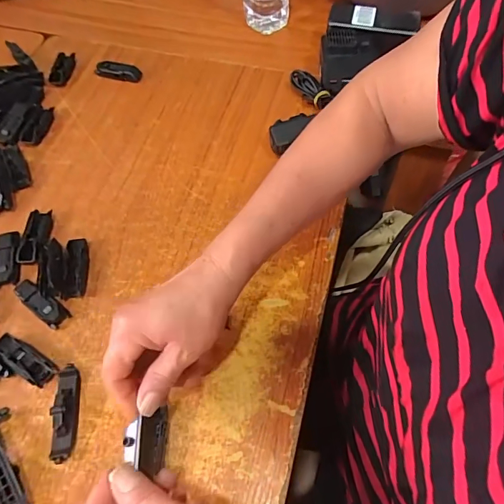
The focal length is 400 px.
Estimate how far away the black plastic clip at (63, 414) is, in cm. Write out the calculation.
Endpoints: (67, 365), (62, 463)
True size ~ 8.6 cm
Size in the image = sqrt((67 - 62)**2 + (463 - 365)**2) = 98 px
Distance from the camera = focal length * true size / size in the image = 400 * 8.6 / 98 = 35.1 cm
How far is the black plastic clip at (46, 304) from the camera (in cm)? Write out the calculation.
Endpoints: (18, 282), (63, 323)
True size ~ 6.0 cm
Size in the image = sqrt((63 - 18)**2 + (323 - 282)**2) = 61 px
Distance from the camera = focal length * true size / size in the image = 400 * 6.0 / 61 = 39.3 cm
